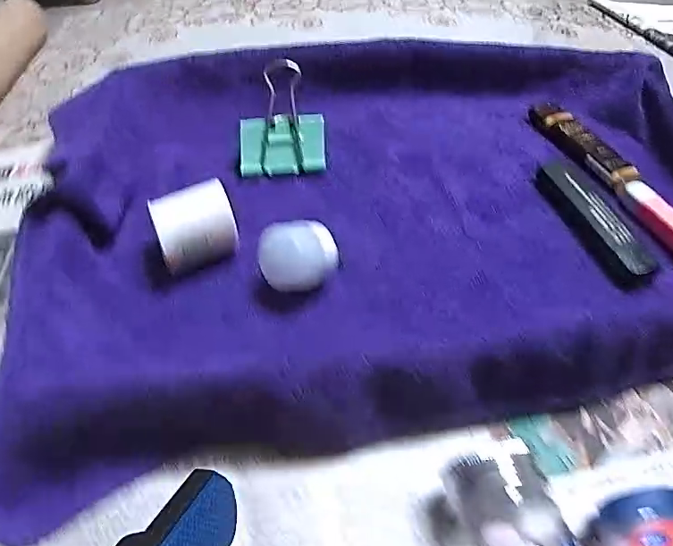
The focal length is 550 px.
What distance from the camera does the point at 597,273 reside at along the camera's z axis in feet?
0.726

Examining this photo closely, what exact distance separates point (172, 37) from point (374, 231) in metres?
0.276

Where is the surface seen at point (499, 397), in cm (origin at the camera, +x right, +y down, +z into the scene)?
(5.2, 4.0, 16.9)

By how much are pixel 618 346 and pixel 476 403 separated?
5.3cm

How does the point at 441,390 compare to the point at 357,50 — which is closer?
the point at 441,390

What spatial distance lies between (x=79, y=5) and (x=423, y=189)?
1926mm

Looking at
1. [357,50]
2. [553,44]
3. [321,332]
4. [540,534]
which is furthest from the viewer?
[553,44]

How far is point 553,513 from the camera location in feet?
0.430

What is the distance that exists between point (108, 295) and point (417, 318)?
124 millimetres

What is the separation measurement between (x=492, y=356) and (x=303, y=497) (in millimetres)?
75

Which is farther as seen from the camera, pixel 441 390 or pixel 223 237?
pixel 223 237

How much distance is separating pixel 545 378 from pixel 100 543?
0.158 m

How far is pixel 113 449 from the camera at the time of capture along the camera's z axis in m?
0.161

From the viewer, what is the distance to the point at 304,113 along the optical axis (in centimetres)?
29.9

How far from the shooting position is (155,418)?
0.157 m

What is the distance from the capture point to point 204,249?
21.6cm

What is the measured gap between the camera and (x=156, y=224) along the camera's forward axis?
0.670 ft

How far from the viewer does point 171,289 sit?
8.54 inches

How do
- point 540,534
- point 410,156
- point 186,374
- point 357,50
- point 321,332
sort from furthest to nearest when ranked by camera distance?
point 357,50
point 410,156
point 321,332
point 186,374
point 540,534

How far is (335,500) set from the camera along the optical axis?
0.163m

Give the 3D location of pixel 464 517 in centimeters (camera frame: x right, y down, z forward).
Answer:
(3.2, 6.6, 13.4)

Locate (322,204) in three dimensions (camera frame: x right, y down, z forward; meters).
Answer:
(-0.007, -0.031, 0.249)

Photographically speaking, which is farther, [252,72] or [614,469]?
[252,72]
